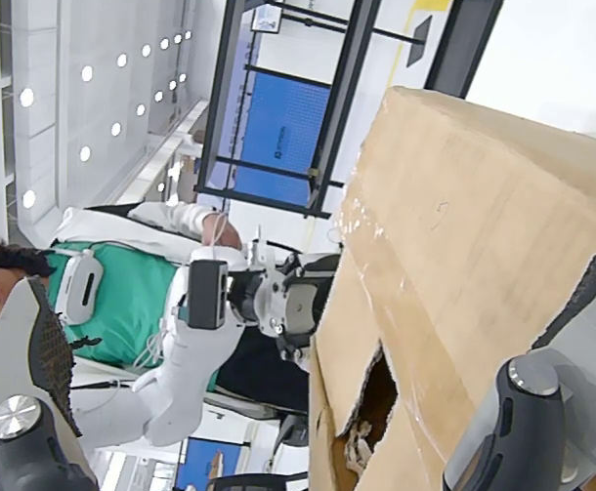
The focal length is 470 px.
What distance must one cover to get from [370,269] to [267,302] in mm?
256

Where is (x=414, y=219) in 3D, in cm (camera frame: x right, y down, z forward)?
(5.4, -1.1, 23.4)

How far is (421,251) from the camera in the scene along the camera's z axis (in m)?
0.217

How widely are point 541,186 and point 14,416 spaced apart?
146 millimetres

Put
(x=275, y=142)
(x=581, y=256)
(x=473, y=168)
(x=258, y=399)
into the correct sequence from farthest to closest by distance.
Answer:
(x=275, y=142) > (x=258, y=399) > (x=473, y=168) > (x=581, y=256)

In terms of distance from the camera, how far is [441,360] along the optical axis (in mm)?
177

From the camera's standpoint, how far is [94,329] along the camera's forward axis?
1037 millimetres

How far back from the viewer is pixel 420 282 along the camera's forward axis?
0.690 feet

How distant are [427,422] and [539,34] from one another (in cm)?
42.3

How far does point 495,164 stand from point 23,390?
0.160 m

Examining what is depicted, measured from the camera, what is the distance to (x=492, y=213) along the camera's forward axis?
0.168 metres

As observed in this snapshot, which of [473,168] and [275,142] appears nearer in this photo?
[473,168]

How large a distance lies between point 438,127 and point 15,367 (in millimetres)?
202

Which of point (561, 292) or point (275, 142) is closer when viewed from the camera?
point (561, 292)

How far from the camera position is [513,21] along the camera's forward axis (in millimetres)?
497

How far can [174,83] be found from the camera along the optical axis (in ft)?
20.967

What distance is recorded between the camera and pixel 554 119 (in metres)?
0.399

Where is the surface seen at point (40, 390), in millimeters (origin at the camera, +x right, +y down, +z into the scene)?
(-50, 28, 89)

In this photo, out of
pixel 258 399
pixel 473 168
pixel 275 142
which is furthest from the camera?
pixel 275 142

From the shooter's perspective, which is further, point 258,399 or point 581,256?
point 258,399

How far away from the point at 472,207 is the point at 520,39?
15.42 inches

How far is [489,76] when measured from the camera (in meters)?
0.534

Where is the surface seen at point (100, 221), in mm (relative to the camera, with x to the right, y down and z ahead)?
(-504, -51, 1154)
